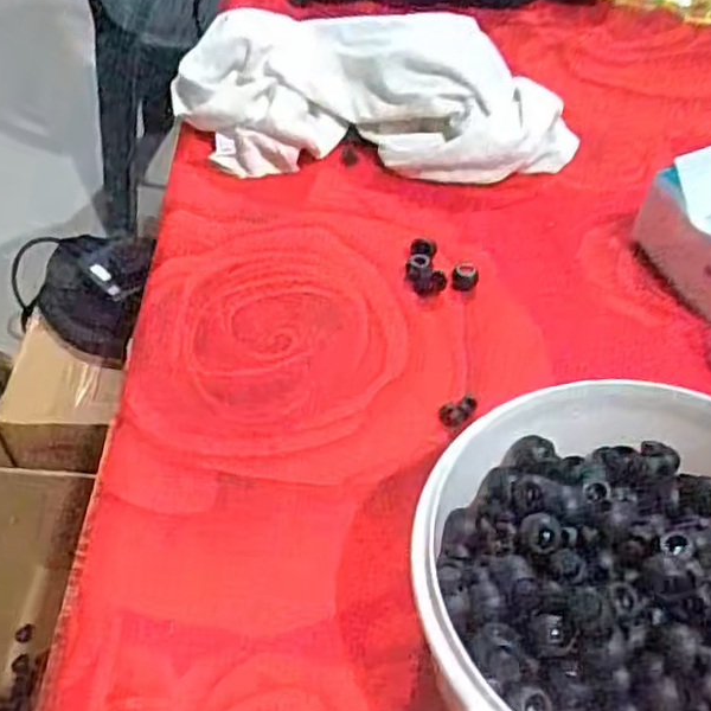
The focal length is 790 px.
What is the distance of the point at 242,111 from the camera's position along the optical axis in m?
0.523

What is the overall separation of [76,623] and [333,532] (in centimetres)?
11.3

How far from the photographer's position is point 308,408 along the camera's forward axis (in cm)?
40.0

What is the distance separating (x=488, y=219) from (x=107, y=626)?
0.323 m

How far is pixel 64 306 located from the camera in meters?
0.852

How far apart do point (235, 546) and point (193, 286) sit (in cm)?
16.8

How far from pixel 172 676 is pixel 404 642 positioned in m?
0.093

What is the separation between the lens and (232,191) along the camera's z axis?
52.4cm

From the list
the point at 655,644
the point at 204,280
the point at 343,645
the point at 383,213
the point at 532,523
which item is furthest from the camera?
the point at 383,213

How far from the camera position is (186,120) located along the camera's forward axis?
1.767 feet

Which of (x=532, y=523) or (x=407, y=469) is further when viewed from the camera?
(x=407, y=469)

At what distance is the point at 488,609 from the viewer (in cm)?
26.4

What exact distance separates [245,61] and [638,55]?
31.0cm

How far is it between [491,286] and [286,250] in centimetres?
12.3

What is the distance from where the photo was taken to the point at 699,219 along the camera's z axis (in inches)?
16.84

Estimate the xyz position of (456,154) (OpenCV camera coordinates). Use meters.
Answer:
(0.064, -0.127, 0.513)

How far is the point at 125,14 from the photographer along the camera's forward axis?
3.581 ft

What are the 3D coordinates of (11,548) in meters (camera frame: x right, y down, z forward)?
(-0.314, 0.176, 0.718)

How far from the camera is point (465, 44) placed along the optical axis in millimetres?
509

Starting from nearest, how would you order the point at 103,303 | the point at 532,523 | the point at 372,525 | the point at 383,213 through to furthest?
the point at 532,523, the point at 372,525, the point at 383,213, the point at 103,303

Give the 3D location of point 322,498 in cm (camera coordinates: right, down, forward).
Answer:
(-1.5, 6.6, 36.2)

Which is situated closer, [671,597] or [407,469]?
[671,597]

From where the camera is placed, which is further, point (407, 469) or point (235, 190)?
point (235, 190)
